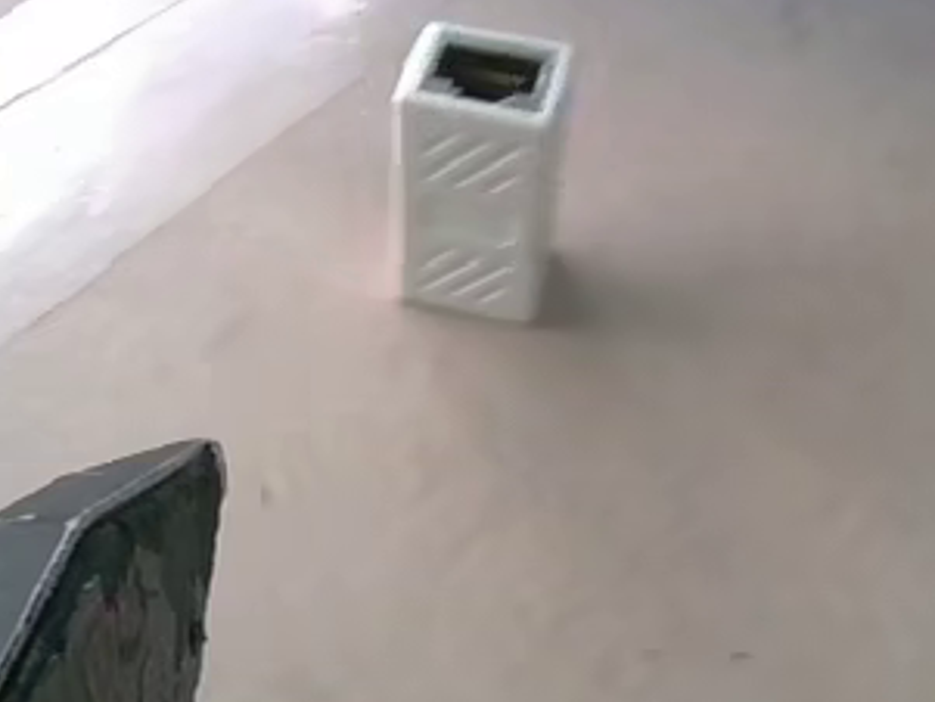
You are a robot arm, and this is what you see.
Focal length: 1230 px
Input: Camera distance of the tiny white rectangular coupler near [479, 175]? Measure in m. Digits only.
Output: 0.155
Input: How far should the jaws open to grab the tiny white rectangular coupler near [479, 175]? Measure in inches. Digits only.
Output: 0.8
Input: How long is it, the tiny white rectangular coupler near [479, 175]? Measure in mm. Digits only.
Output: 37
